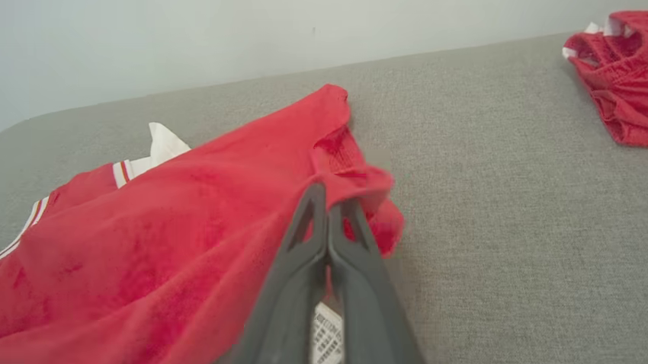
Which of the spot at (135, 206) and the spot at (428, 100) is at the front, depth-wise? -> the spot at (135, 206)
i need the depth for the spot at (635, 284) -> about 19.3 centimetres
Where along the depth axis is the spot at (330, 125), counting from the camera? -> about 34.1 centimetres
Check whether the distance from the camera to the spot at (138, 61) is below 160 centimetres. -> yep
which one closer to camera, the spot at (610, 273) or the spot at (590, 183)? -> the spot at (610, 273)
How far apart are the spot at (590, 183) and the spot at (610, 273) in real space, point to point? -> about 6.9 centimetres
